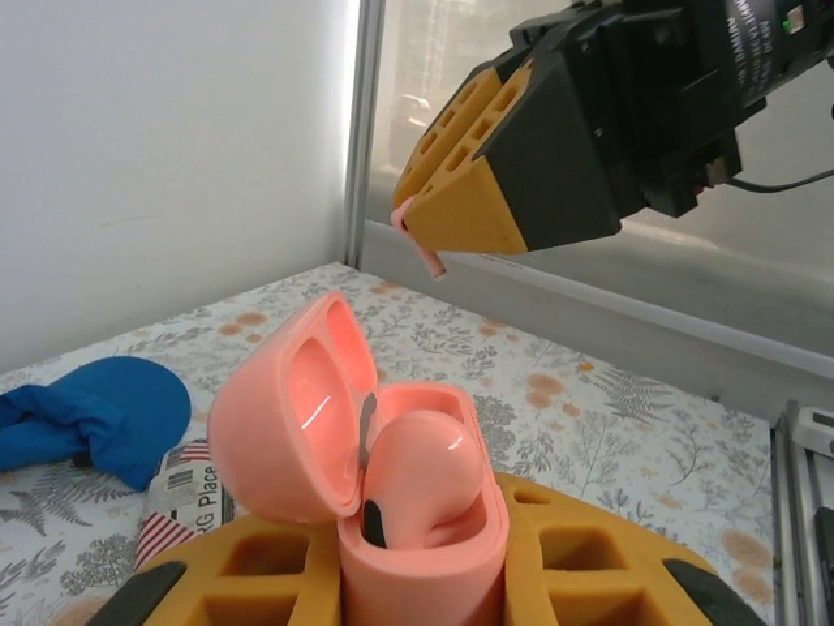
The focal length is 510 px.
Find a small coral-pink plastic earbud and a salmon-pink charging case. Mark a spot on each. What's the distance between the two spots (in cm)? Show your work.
Small coral-pink plastic earbud: pixel (424, 476), depth ≈ 6.1 cm
Salmon-pink charging case: pixel (284, 414), depth ≈ 5.5 cm
Offset in the image plane ≈ 1.7 cm
Depth offset = 6.1 − 5.5 = 0.6 cm
Total distance = √(offset in the image plane² + depth offset²) = √(1.7² + 0.6²) = 1.8 cm
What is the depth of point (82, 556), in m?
0.358
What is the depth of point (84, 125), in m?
0.550
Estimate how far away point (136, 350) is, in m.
0.598
